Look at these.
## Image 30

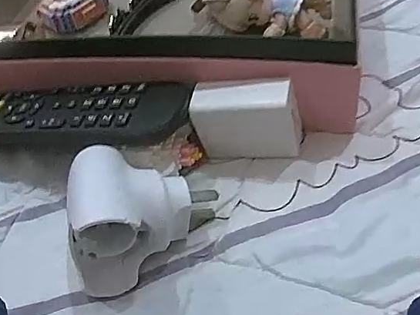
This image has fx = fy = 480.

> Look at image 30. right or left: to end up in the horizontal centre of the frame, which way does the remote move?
right
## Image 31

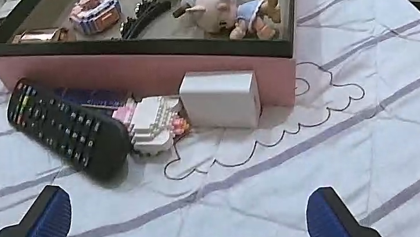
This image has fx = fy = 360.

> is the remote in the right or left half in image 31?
left
